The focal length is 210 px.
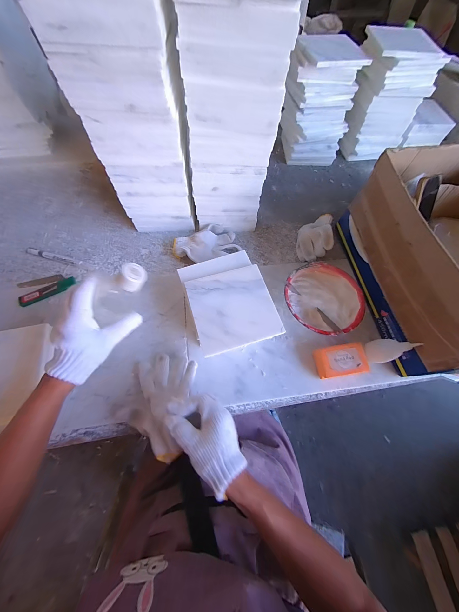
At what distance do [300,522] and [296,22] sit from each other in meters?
0.631

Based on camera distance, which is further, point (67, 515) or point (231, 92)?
point (67, 515)

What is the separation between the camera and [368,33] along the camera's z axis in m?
0.560

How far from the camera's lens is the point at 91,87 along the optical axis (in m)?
0.306

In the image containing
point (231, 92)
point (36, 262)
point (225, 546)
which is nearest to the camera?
point (225, 546)

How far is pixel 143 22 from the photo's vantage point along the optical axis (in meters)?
0.251

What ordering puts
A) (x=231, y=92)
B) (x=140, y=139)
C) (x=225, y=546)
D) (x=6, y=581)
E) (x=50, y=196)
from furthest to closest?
1. (x=6, y=581)
2. (x=50, y=196)
3. (x=140, y=139)
4. (x=231, y=92)
5. (x=225, y=546)

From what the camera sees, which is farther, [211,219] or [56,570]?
[56,570]

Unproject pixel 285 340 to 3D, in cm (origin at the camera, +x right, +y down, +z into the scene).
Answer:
(12.2, 7.4, 45.8)

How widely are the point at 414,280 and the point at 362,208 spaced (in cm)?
19.9

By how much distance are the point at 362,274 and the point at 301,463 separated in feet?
3.210

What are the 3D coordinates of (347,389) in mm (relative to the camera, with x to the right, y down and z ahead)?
(240, 170, 433)

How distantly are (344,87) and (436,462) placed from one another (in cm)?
149.2

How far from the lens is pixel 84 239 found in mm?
556

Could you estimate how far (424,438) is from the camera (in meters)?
1.018

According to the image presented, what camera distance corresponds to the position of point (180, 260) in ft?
1.774

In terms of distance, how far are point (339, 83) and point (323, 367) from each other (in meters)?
0.726

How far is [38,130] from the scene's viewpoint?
2.068ft

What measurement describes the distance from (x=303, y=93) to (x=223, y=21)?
1.411ft

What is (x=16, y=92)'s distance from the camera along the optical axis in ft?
1.804

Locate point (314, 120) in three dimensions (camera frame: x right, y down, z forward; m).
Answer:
(0.253, -0.551, 0.628)

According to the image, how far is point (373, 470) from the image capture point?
0.999 metres

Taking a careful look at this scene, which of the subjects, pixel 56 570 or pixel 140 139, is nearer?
pixel 140 139
